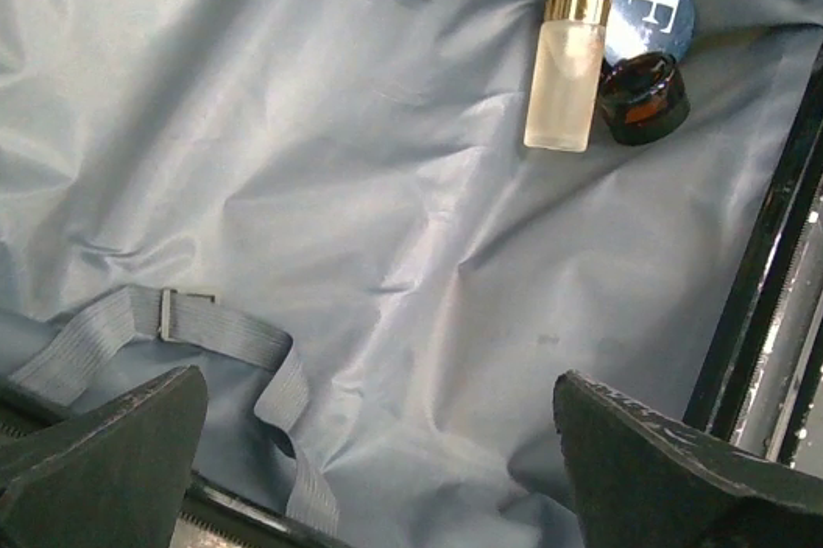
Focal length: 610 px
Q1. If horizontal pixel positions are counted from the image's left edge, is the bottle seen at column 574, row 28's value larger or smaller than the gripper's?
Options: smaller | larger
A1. larger

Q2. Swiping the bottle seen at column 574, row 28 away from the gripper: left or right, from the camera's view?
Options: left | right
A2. right

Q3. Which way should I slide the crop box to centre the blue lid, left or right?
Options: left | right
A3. right

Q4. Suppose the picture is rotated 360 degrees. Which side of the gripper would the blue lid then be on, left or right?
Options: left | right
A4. right

